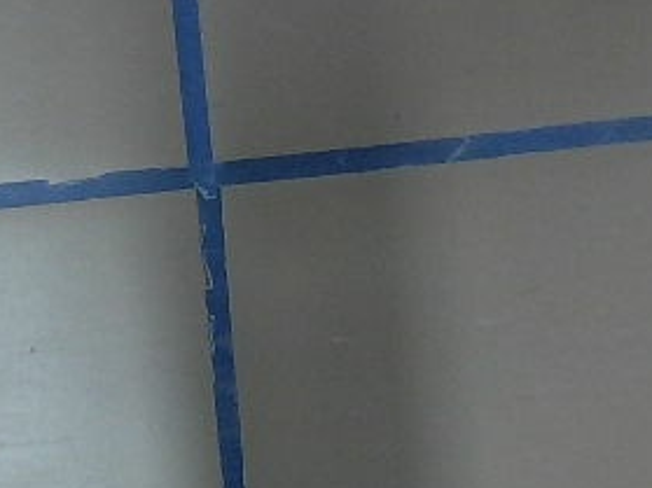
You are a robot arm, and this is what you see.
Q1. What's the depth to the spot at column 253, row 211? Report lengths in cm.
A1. 45 centimeters

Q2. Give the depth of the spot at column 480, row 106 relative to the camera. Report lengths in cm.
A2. 46 centimeters

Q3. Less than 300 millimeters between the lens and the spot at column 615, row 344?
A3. no

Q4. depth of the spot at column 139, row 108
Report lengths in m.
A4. 0.43 meters

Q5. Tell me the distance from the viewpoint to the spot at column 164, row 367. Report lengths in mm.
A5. 450 millimeters

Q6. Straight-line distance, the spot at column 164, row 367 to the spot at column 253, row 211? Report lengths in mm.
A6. 75 millimeters

